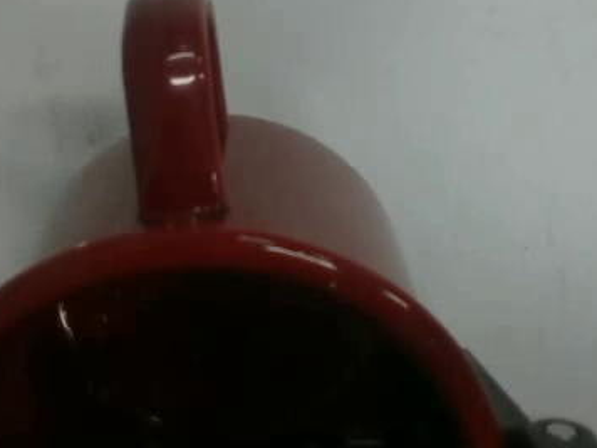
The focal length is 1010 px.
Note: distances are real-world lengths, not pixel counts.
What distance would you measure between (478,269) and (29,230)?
0.126 m

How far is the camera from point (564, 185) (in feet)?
0.908

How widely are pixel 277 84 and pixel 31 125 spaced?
6.8 cm

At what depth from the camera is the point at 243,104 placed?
0.272 meters

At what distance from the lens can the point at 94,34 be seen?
26.6 cm

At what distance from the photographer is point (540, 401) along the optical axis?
296 mm

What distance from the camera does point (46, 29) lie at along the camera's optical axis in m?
0.266

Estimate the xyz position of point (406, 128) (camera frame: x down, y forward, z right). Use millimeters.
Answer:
(-26, 273, 29)

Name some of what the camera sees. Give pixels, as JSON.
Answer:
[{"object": "mug", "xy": [205, 390]}]

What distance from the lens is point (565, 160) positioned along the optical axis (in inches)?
10.82

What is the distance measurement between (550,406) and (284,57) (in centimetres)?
12.7

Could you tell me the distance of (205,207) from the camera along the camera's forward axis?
136 mm

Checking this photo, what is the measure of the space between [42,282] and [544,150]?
17.6 cm

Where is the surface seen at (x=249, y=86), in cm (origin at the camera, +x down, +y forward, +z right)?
(-3.7, 27.1, -1.3)

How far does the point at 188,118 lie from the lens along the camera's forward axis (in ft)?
0.444
